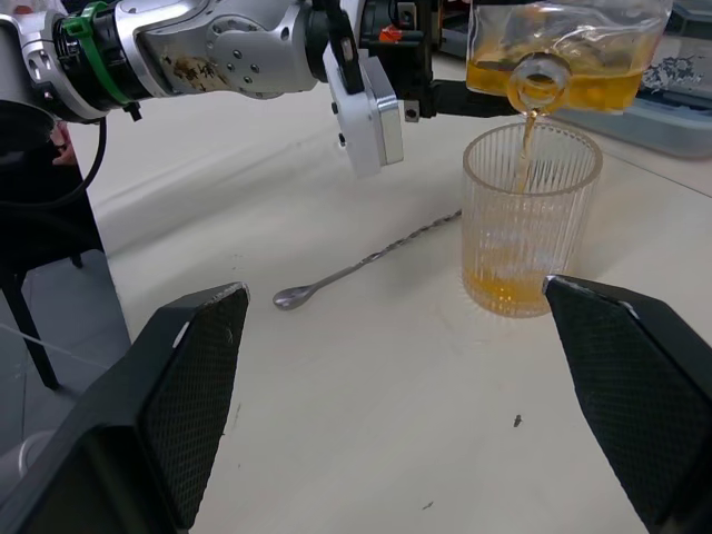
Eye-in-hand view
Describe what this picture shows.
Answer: A robot arm is pouring an amber liquid from a clear bottle into a ribbed glass on a white table, with a long twisted metal spoon lying nearby and two dark gripper fingers in the foreground.
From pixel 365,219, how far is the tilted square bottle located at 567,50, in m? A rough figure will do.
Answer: 0.18 meters
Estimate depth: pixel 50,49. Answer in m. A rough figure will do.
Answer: 0.25 meters
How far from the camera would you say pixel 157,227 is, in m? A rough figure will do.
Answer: 0.38 meters
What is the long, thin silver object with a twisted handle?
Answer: A metal bar spoon
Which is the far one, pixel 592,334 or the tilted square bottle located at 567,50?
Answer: the tilted square bottle located at 567,50
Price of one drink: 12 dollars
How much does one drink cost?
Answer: One drink costs 12 dollars.
